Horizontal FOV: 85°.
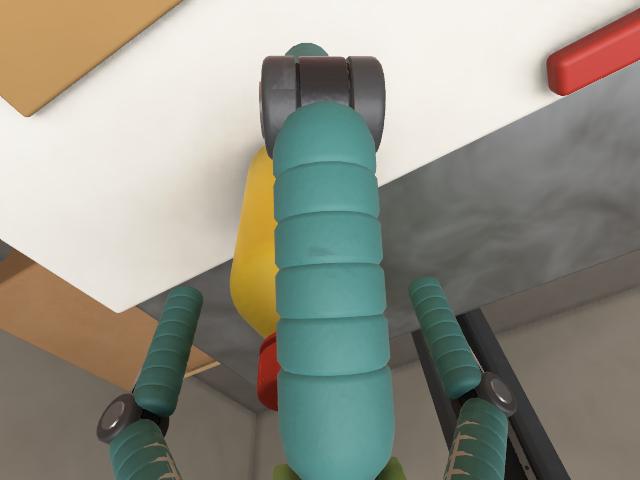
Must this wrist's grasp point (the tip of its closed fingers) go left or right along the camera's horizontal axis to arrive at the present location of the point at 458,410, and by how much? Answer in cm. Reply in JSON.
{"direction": "right", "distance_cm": 5.1}

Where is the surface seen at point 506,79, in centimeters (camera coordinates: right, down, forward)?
(9.4, -8.1, 17.7)

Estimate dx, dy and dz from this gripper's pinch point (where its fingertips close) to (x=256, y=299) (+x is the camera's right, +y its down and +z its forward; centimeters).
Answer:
(-1.7, 2.2, -1.2)

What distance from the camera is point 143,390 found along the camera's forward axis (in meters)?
0.11

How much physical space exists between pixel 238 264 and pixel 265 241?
0.01 m

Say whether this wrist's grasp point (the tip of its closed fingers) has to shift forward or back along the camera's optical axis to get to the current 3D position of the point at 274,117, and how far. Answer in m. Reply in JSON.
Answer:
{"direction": "back", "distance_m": 0.087}

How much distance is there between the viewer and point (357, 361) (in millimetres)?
37

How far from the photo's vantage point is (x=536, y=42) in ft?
0.55

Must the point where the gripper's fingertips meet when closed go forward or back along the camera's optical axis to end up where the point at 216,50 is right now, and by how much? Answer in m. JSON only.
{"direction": "forward", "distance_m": 0.028}

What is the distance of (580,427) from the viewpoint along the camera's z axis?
131.5 cm

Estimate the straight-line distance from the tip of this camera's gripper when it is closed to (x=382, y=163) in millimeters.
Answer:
93

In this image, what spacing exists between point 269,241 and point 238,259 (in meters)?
0.01

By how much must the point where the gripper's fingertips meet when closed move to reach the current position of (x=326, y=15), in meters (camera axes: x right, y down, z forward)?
(0.008, -0.097, 0.022)

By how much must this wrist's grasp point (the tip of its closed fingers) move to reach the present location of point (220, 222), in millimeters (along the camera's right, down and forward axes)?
(-58, -10, 90)

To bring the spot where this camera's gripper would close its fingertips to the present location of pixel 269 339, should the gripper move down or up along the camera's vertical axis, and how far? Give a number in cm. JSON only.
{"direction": "down", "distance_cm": 3.2}

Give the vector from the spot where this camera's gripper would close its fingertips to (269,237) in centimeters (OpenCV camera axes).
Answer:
(-1.3, 0.0, -0.8)

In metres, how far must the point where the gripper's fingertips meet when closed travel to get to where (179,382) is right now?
0.07

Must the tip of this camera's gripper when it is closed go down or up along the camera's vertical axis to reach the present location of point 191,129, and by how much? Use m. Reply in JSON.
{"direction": "up", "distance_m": 0.056}

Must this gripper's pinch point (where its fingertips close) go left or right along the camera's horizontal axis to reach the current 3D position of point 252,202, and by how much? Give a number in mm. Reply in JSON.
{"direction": "left", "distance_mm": 24}

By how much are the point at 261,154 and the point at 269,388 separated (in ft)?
0.39
